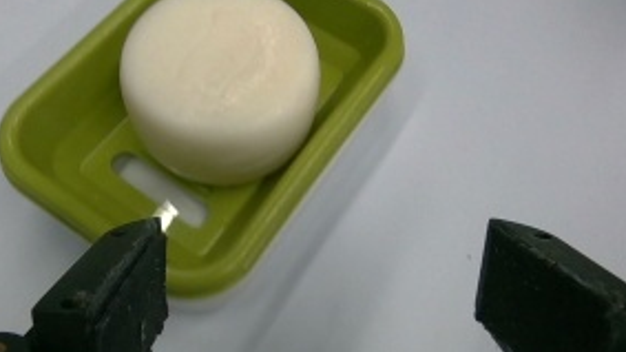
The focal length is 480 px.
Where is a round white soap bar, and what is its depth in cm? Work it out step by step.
Location: (220, 60)
Opposite edges: (122, 84), (319, 84)
Size in pixels = 319 - 122 = 197 px
Actual size ≈ 6.3 cm
Depth = focal length × actual size / size in pixels = 480 × 6.3 / 197 = 15.4 cm
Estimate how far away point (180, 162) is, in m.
0.159
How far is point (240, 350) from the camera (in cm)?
16.5
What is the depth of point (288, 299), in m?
0.173
